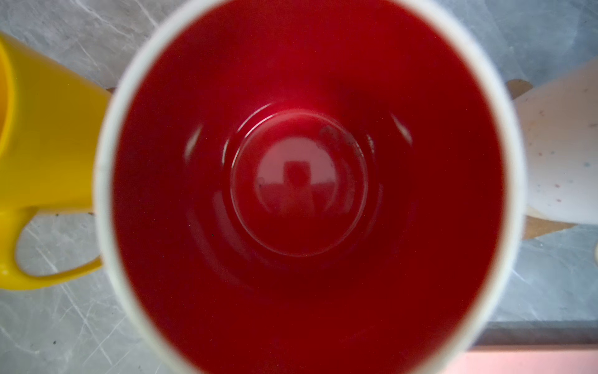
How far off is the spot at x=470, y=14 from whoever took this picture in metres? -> 0.191 metres
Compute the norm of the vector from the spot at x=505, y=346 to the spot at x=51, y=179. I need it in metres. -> 0.313 metres
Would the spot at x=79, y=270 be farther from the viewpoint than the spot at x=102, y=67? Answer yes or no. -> no
